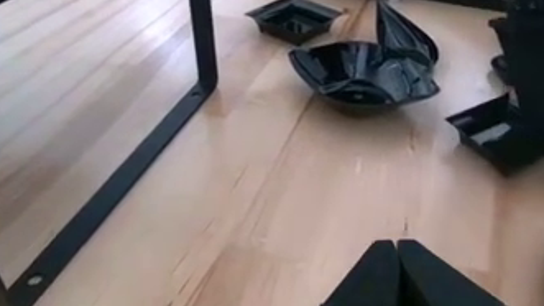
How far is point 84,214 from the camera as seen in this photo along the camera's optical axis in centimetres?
29.9

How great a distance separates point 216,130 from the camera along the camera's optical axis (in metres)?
0.36

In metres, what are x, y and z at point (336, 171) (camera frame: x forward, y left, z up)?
(0.325, -0.040, -0.012)

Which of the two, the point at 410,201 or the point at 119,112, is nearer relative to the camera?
the point at 410,201

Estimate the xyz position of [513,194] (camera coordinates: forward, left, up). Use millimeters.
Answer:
(305, -146, -25)

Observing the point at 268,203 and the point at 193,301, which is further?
the point at 268,203

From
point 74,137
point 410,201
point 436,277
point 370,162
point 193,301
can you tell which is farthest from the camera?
point 74,137

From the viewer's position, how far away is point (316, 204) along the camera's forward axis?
0.30m

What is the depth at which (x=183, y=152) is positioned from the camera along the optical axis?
1.127 ft

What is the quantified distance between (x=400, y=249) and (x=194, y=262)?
18.8 centimetres

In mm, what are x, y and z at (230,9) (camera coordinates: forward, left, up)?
(520, 37, 136)

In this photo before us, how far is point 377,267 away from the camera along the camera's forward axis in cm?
8.7

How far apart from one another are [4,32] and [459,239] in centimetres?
40.4

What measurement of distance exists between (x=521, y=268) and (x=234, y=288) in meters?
0.15

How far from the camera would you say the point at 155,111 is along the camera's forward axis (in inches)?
15.02

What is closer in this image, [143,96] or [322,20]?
[143,96]

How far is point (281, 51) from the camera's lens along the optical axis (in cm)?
45.2

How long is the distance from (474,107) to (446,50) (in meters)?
0.12

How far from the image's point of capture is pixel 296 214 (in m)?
0.30

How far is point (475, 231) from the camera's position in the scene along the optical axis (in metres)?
0.28

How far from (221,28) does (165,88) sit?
107mm

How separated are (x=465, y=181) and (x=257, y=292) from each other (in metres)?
0.15

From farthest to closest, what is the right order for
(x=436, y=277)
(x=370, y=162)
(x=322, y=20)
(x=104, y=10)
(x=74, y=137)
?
(x=104, y=10), (x=322, y=20), (x=74, y=137), (x=370, y=162), (x=436, y=277)
